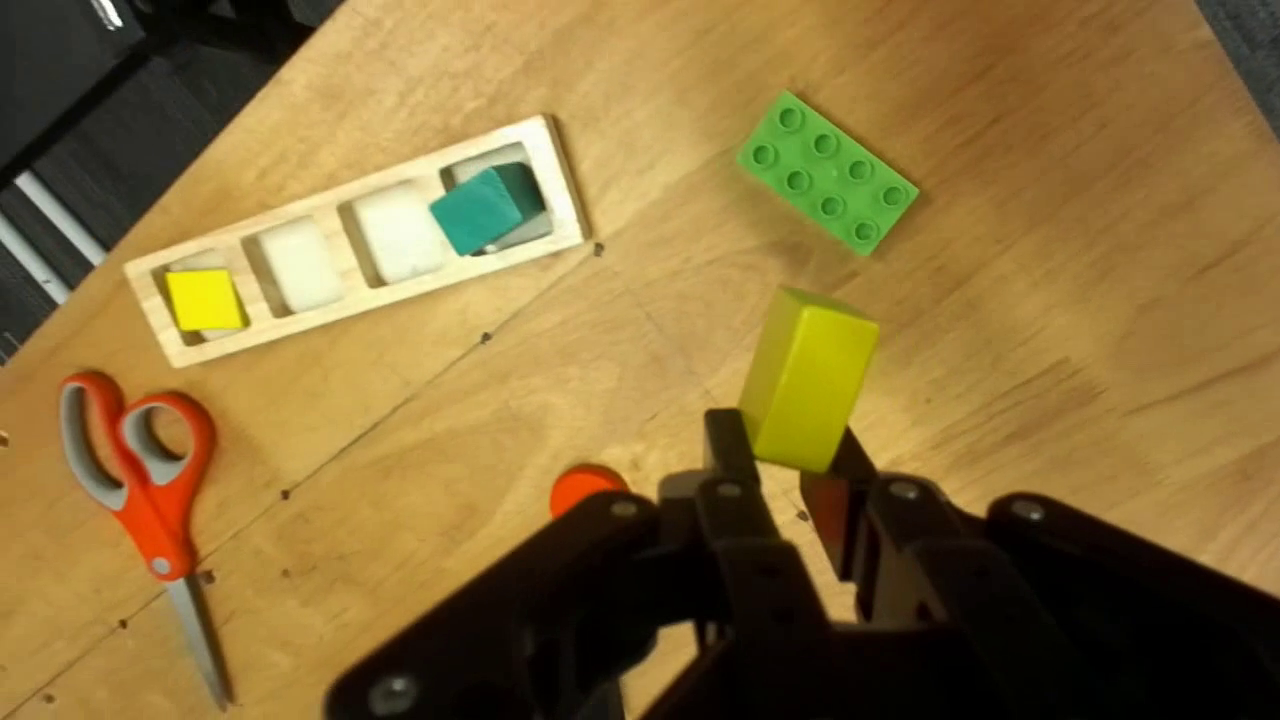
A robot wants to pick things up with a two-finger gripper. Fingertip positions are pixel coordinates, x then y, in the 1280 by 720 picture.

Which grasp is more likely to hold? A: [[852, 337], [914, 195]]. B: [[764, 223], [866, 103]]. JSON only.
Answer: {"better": "B", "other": "finger_hits_object"}

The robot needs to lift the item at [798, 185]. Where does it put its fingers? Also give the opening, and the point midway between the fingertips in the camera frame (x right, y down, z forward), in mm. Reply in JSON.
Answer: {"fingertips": [[781, 229], [868, 114]], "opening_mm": 53, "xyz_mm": [71, -75, 288]}

